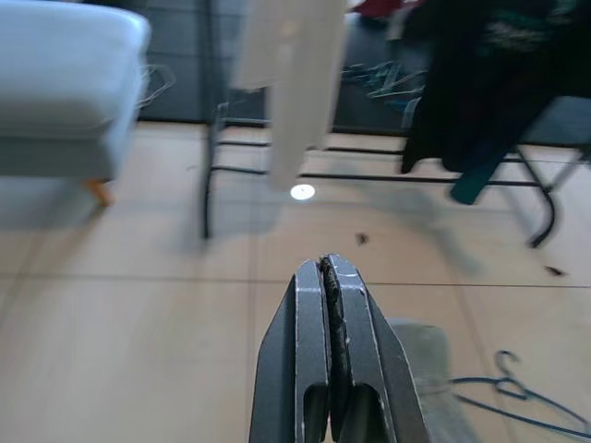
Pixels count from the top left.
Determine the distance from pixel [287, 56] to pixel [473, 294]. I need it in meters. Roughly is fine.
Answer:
0.78 m
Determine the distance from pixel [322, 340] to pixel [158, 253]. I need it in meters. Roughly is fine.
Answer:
0.96 m
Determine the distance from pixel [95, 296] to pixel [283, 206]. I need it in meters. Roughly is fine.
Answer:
0.54 m
